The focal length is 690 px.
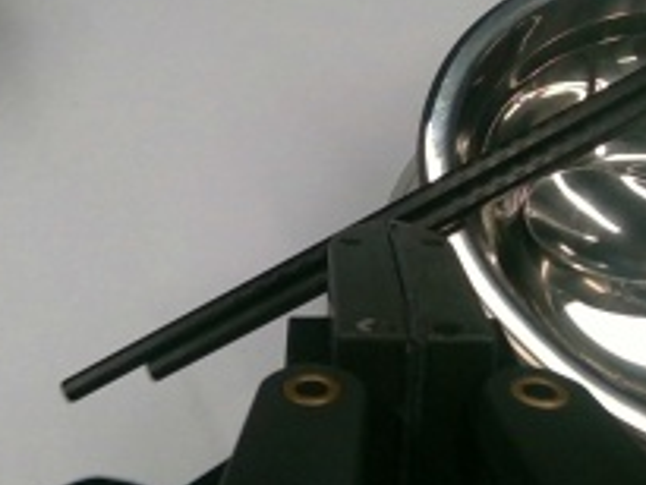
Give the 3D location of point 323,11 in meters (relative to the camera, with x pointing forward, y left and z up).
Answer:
(0.253, 0.000, 0.087)

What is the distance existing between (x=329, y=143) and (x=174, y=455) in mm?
106

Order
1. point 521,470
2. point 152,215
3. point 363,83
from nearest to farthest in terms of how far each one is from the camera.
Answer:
1. point 521,470
2. point 152,215
3. point 363,83

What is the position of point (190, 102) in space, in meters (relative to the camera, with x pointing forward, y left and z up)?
(0.235, 0.046, 0.049)

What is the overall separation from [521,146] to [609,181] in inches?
2.15

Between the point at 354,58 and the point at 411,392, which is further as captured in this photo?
the point at 354,58

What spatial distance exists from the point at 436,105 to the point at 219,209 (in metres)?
0.081

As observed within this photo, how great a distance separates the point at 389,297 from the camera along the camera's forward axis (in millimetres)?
84

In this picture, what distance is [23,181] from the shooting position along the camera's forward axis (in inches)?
8.80

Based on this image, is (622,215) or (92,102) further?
(92,102)

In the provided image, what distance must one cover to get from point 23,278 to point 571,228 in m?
0.158

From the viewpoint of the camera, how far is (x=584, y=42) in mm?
184

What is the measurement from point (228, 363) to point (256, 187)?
0.191 feet

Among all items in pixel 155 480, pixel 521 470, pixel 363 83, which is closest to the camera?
pixel 521 470

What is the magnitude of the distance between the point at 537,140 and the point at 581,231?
4.8cm

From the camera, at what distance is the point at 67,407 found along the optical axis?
182mm

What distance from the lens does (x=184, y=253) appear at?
0.670ft

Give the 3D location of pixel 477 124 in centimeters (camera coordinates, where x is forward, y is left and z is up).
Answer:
(16.9, -3.8, 2.9)

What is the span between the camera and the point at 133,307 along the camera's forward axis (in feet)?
0.644

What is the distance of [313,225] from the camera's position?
0.676 ft

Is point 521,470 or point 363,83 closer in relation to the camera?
point 521,470

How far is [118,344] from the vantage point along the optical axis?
0.191 m

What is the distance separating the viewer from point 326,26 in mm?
249
